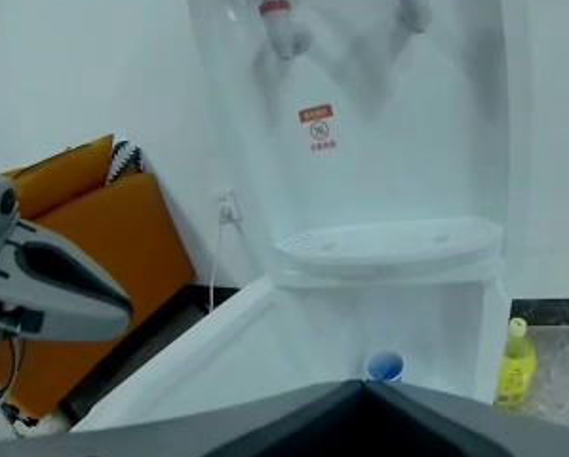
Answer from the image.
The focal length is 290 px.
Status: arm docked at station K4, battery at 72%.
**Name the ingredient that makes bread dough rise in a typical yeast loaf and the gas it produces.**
Yeast, which produces carbon dioxide

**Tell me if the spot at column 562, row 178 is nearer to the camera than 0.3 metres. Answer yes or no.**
No.

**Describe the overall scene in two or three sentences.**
A white water dispenser stands against a pale wall with its lower compartment open and a blue cup inside. An orange seat with a cushion is on the left, and a yellow bottle stands on the floor to the right. Part of a grey robot arm reaches in from the left, and a dark gripper is at the bottom edge.

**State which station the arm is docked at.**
The arm is docked at station K4.

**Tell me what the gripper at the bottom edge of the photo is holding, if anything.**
No object can be seen held in the gripper.

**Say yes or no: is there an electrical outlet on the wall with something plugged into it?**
Yes, a cord is plugged into an outlet on the wall.

